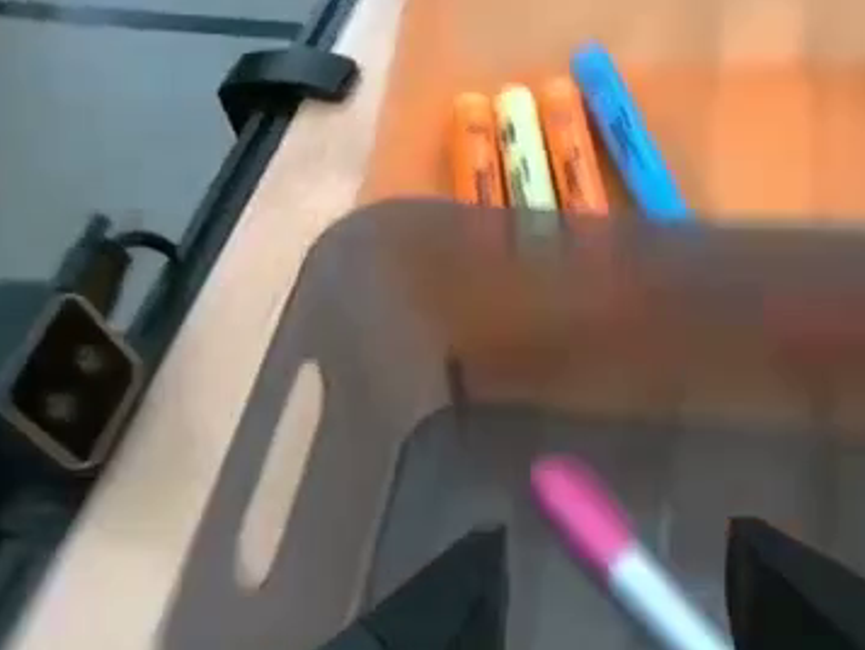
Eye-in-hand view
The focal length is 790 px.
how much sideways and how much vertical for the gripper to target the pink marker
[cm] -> right: 2 centimetres, down: 6 centimetres
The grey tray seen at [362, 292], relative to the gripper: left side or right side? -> left
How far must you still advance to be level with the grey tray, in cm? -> 11 centimetres
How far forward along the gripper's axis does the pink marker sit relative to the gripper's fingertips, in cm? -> 10 centimetres
